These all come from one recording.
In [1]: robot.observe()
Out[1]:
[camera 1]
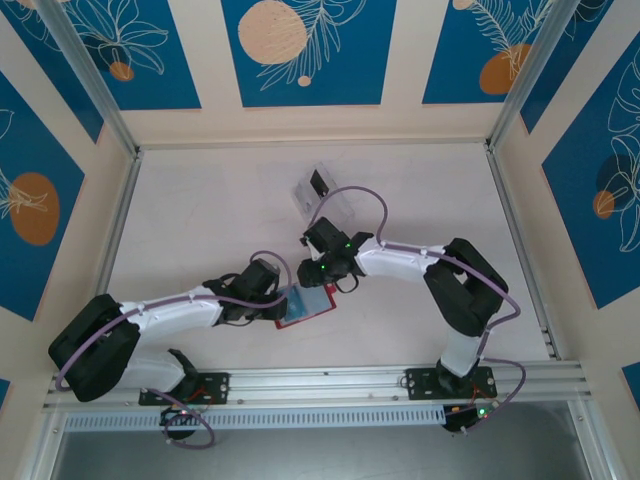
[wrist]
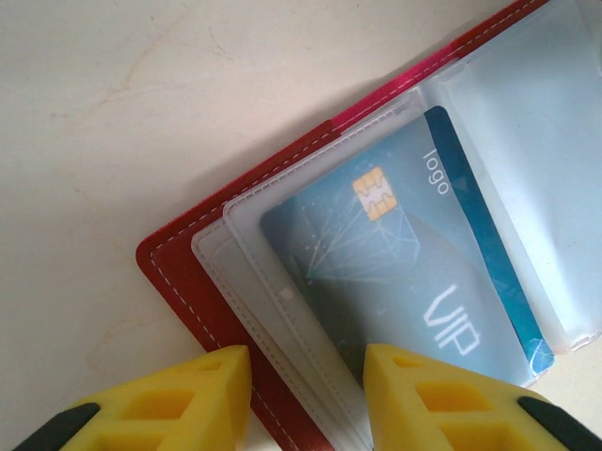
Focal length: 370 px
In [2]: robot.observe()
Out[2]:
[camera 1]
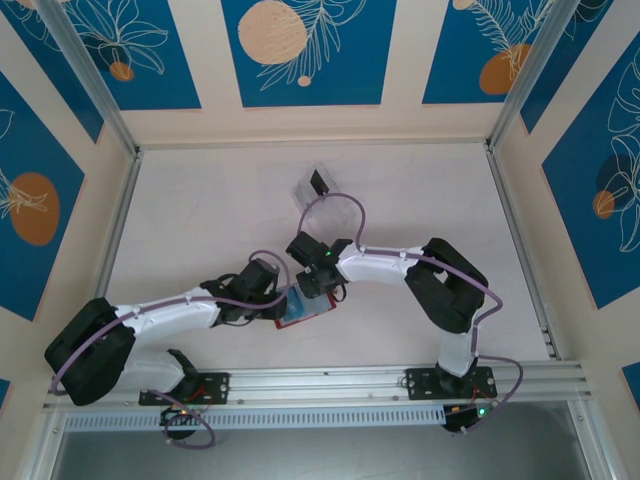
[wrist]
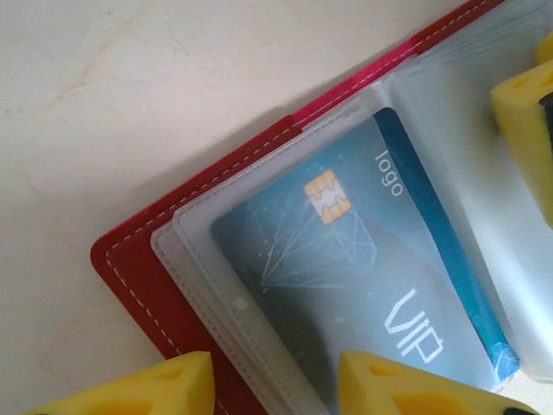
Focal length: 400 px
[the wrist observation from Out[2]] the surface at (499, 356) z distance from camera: 112 millimetres
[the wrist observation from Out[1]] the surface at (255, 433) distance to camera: 99 millimetres
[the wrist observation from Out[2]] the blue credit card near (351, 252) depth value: 96 millimetres
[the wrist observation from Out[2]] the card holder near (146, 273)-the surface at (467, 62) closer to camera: The card holder near (146, 273)
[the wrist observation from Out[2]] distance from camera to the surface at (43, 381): 89 millimetres
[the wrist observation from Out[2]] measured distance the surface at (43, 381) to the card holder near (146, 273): 34 millimetres
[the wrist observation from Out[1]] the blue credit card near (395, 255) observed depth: 92 millimetres
